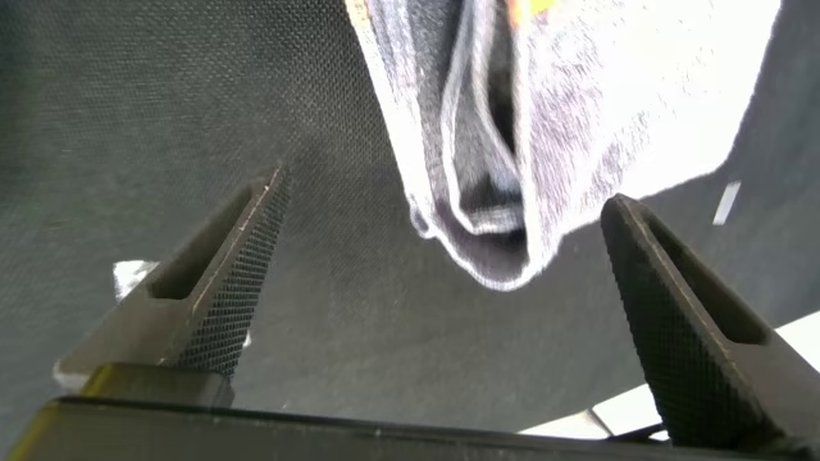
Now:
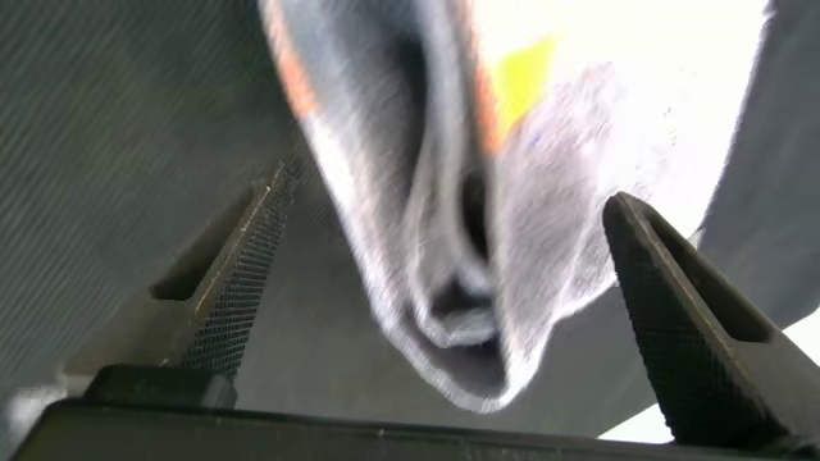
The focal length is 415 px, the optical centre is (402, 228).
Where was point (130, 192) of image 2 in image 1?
[211, 86]
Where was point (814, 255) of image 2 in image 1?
out of view
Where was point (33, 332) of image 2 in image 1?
[134, 203]
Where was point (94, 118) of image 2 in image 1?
[186, 19]
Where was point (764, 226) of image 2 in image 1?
[807, 180]
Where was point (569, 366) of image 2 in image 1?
[593, 305]
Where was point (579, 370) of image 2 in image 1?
[603, 311]
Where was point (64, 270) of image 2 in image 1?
[159, 151]
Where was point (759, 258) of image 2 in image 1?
[801, 216]
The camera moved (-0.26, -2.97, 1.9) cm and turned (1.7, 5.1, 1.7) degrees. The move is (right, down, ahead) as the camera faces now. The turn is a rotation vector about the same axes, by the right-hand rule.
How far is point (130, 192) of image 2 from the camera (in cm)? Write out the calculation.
Match in image 1: (211, 86)
Lens distortion: small
With the camera's turn undone = (211, 86) rotated by (-1.7, -5.1, -1.7) degrees = (162, 100)
Disparity in y = 100 - 192 = -92 px
Pixels from centre = 100 - 228 = -128 px
Depth = (focal length * move down - pixels from centre * move ahead) / disparity = (415 * (-2.97) - (-128) * 1.9) / (-92) = (-1232.55 - (-243.2)) / (-92) = -989.35 / (-92) = 10.8 cm
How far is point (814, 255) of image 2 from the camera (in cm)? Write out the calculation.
Match in image 1: out of view, so can't triangulate
Estimated depth ~ 34.7 cm
